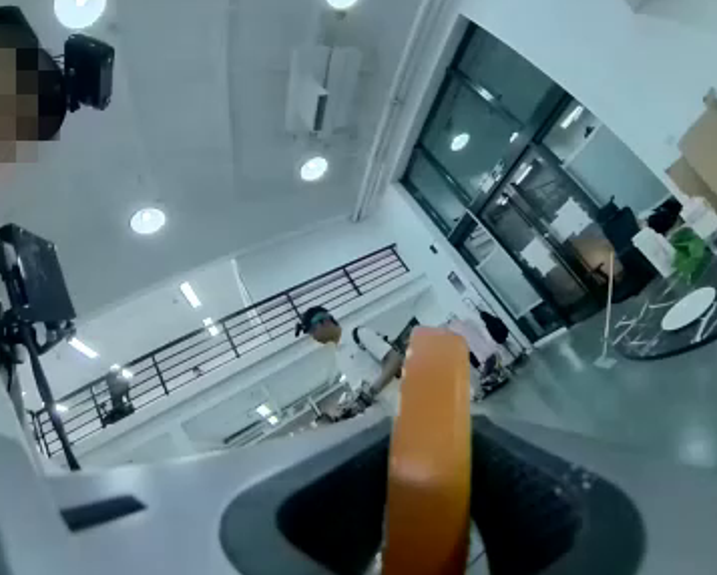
**Question:** How distant is the slice @ column 428, row 463 from the spot at column 260, row 409?
(A) 6.31m (B) 8.84m
**Answer:** A

**Question:** Taking depth into account, what's the distance between the spot at column 298, row 260 and the spot at column 260, row 47?
(A) 7.38m (B) 1.92m (C) 0.98m (D) 3.77m
**Answer:** D

**Question:** Which is the more distant of the spot at column 229, row 330 and the slice @ column 428, row 463?
(A) the spot at column 229, row 330 (B) the slice @ column 428, row 463
**Answer:** A

**Question:** In this picture, how far from the camera is the spot at column 527, row 236?
(A) 4.23m (B) 2.71m (C) 1.11m (D) 1.74m
**Answer:** A

**Question:** I'd like to know the distance between the spot at column 527, row 236 and the spot at column 282, row 272.
(A) 2.80m (B) 4.51m
**Answer:** B

**Question:** From the camera, how far is the spot at column 282, row 272?
(A) 3.51m (B) 6.02m
**Answer:** B

**Question:** Can you tell how far the spot at column 163, row 397 is from the camera?
(A) 4.56m (B) 8.35m
**Answer:** A

**Question:** What is the depth value of the spot at column 260, row 47?
(A) 1.83m (B) 3.62m (C) 7.17m
**Answer:** B

